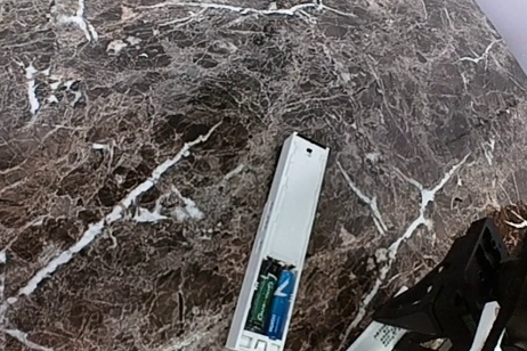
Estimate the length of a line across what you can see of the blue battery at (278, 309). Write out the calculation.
Real size ≈ 4.4 cm
Opposite edges: (272, 339), (288, 269)
Apparent size = sqrt((288 - 272)^2 + (339 - 269)^2) = 72 px
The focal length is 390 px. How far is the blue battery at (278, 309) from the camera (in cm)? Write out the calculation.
Depth = focal length * real size / apparent size = 390 * 4.4 / 72 = 23.8 cm
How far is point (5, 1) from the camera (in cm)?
23.1
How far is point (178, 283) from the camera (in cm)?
22.6
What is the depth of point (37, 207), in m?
0.20
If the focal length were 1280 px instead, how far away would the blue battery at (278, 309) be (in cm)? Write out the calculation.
Depth = focal length * real size / apparent size = 1280 * 4.4 / 72 = 78.2 cm
